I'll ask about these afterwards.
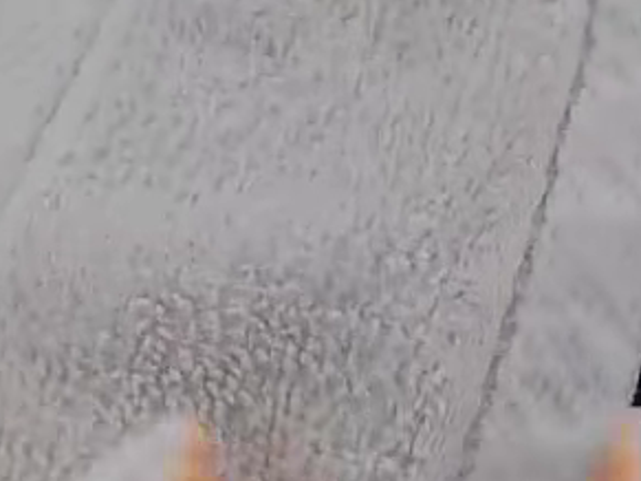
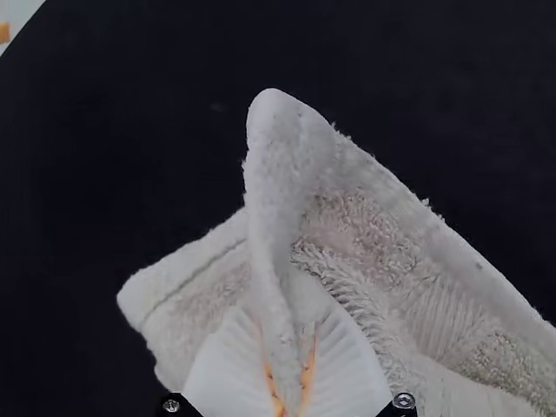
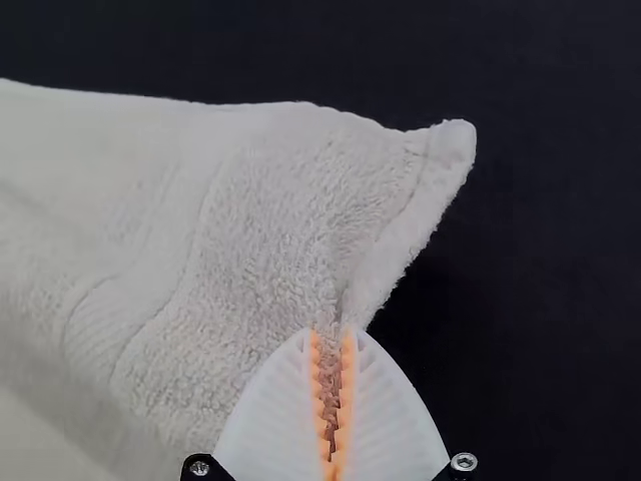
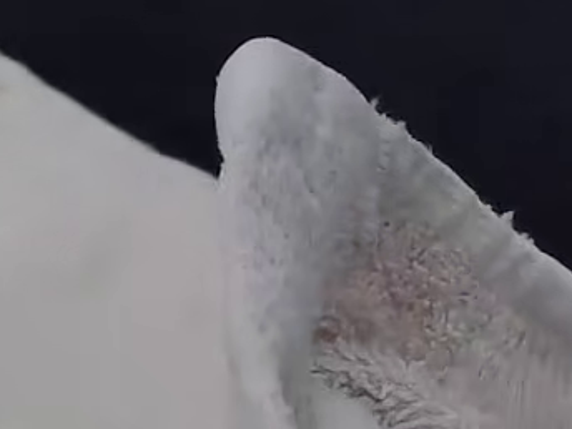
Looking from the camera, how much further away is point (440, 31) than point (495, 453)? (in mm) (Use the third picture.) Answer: 71 mm.
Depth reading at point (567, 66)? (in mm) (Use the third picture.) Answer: 203 mm.
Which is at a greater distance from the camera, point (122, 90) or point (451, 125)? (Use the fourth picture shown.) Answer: Point (122, 90).
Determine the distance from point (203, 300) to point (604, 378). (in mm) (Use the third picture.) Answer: 136 mm.
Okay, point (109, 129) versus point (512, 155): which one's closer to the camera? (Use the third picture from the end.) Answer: Point (512, 155).
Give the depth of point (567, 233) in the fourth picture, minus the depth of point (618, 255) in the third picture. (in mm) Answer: 60 mm.
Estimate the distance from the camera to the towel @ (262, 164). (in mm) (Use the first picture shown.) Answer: 137 mm.
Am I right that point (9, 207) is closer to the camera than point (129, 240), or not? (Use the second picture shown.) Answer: No.
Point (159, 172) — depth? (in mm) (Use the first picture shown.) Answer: 138 mm.
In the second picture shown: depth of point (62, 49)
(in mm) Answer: 317 mm.
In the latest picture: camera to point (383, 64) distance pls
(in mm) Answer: 271 mm.
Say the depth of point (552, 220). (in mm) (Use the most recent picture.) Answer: 230 mm.
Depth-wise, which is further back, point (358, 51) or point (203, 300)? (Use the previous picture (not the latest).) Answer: Point (358, 51).
